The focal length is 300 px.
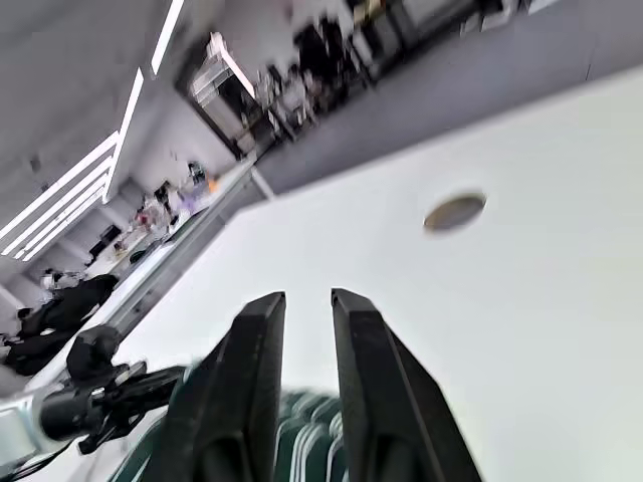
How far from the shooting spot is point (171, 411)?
6.2 cm

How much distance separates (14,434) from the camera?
0.979 ft

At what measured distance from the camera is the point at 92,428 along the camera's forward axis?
31.6 centimetres

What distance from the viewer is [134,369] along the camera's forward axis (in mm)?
365

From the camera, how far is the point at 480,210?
277 millimetres

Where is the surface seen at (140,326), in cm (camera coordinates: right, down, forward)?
(-43.4, 16.0, 74.0)

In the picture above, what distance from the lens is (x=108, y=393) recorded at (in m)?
0.33

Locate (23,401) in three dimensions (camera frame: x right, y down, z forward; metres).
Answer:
(-0.308, 0.146, 0.310)

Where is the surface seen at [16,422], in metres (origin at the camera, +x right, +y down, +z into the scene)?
(-0.306, 0.163, 0.299)

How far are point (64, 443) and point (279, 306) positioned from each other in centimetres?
39.0

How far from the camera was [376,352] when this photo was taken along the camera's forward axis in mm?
65

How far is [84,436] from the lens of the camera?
33.9 centimetres

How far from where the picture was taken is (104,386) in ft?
1.07
